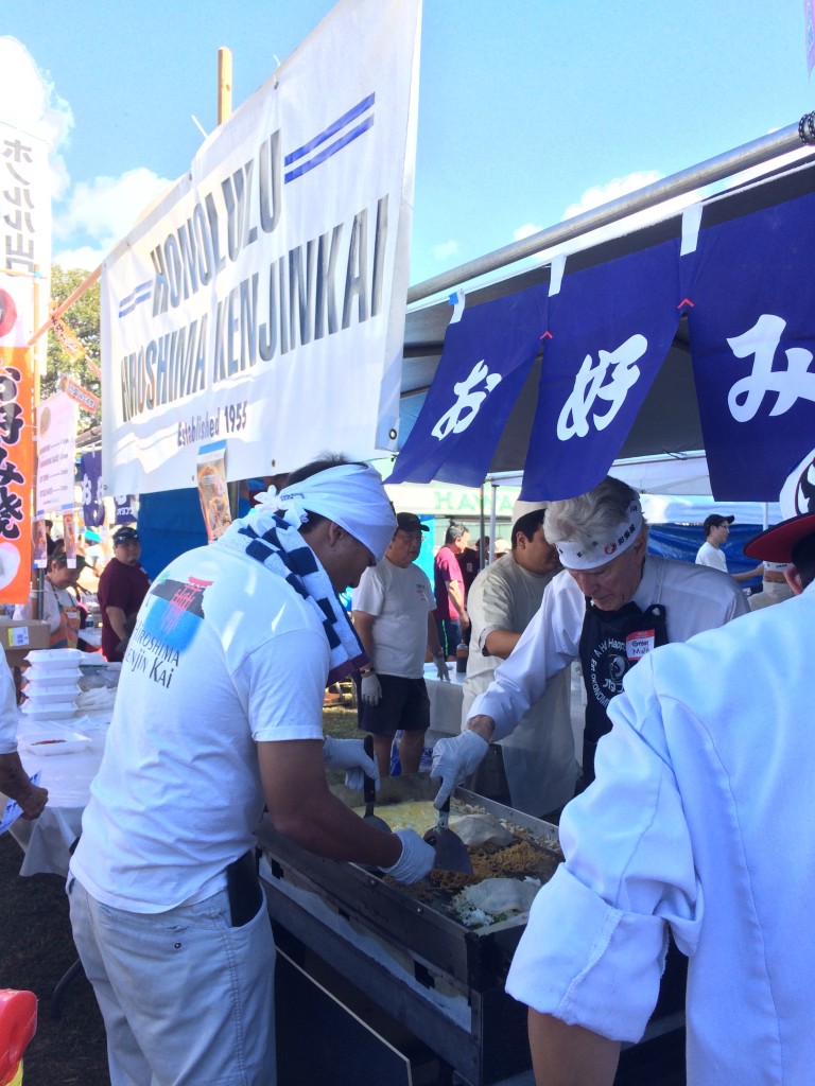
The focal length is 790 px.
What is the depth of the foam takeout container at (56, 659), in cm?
451.6
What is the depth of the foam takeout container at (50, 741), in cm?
382.4
